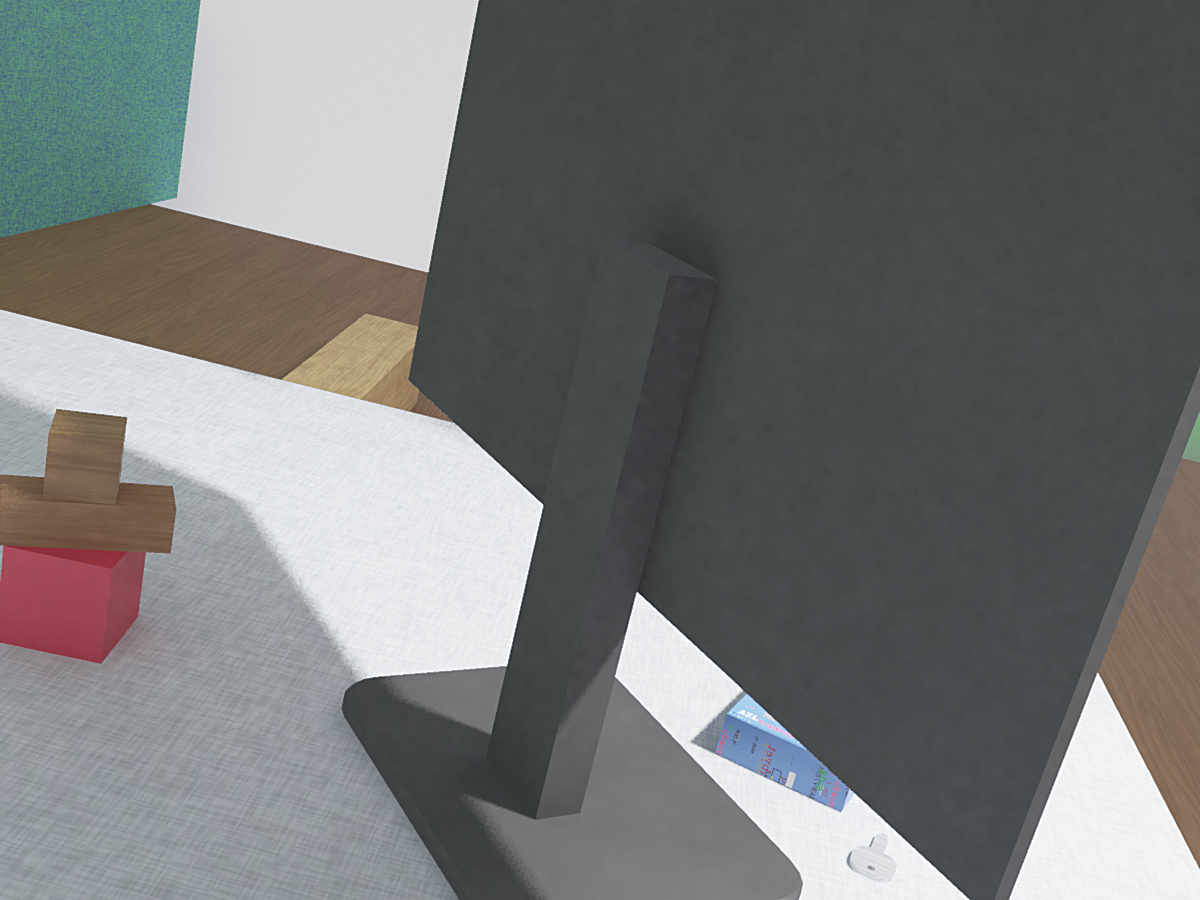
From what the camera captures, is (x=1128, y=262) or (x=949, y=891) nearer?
(x=1128, y=262)

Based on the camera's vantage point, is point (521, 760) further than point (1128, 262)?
Yes

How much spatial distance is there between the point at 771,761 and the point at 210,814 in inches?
11.82

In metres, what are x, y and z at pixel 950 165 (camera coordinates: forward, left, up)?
(0.465, -0.120, 0.097)

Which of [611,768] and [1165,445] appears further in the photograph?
[611,768]

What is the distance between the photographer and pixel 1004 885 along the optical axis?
1.459 feet

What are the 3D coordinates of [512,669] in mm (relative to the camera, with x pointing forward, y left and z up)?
(668, 43, -108)

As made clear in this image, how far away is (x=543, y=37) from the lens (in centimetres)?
70.3

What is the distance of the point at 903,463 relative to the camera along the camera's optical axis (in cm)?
48.2

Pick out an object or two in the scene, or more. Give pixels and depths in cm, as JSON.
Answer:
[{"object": "key", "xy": [874, 860], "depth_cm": 69.1}]

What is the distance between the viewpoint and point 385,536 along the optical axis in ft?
3.06

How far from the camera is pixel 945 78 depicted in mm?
468

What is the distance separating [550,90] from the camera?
696mm

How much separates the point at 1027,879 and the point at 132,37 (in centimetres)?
459.4

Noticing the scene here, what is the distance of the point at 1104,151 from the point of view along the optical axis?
413 millimetres

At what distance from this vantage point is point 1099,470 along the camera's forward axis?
413 millimetres

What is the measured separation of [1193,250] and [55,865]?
0.49 meters

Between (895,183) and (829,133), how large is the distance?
43 millimetres
